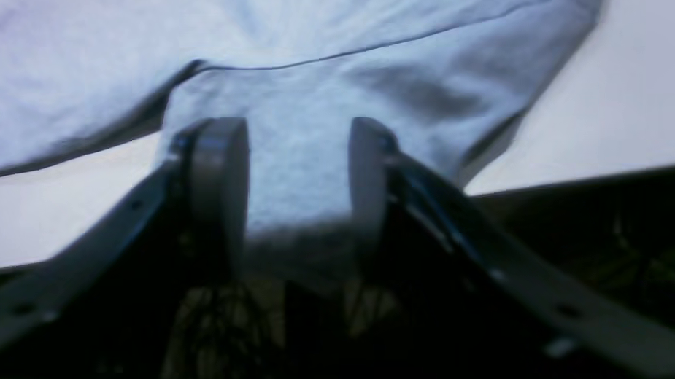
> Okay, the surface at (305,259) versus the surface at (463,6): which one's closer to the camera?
The surface at (305,259).
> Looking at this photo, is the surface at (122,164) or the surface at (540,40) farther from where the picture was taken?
The surface at (122,164).
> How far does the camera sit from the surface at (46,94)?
30.6 cm.
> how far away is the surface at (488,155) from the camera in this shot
19.1 cm.
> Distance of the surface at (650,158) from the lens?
17.3 cm.
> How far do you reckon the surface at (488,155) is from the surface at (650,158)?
6.4 cm.
